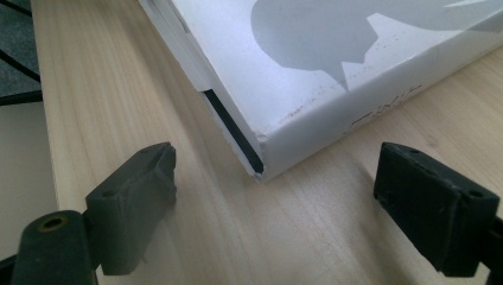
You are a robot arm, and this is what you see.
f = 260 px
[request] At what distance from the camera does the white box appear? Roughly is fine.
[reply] 8 centimeters or so.
